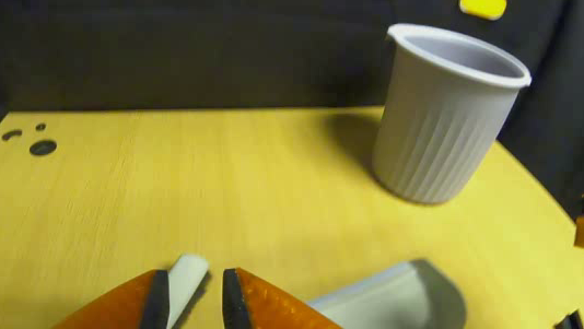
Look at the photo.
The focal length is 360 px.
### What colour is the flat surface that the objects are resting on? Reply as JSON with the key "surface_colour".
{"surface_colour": "yellow"}

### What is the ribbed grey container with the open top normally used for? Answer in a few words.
Holding things or rubbish

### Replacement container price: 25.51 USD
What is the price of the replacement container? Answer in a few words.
25.51 USD

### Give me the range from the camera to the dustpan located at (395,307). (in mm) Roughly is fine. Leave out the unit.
378

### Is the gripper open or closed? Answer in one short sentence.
The gripper is open.

